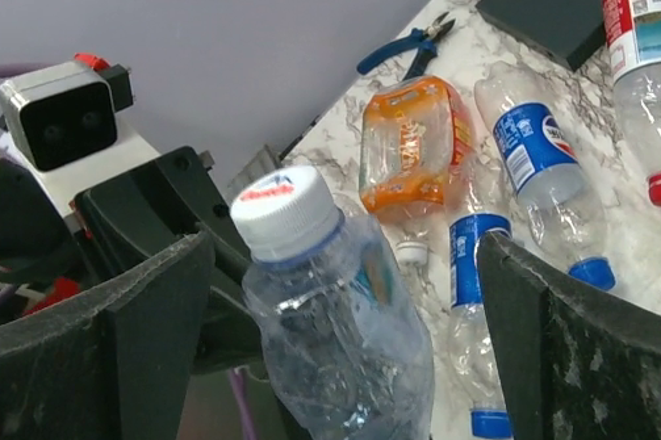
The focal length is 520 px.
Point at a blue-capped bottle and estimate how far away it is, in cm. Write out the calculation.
Position in the image: (559, 198)
Edge pixels: (516, 192), (579, 165)
Apparent span = √((579 − 516)² + (192 − 165)²) = 69 px
Actual span ≈ 5.4 cm
Distance = focal length × actual span / apparent span = 520 × 5.4 / 69 = 40.7 cm
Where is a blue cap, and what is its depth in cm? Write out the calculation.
Position in the image: (593, 271)
Edge pixels: (578, 262), (616, 280)
Apparent span = √((616 − 578)² + (280 − 262)²) = 42 px
Actual span ≈ 2.9 cm
Distance = focal length × actual span / apparent span = 520 × 2.9 / 42 = 35.9 cm
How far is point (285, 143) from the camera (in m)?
0.80
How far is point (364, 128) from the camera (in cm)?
58.5
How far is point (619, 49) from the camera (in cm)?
41.8
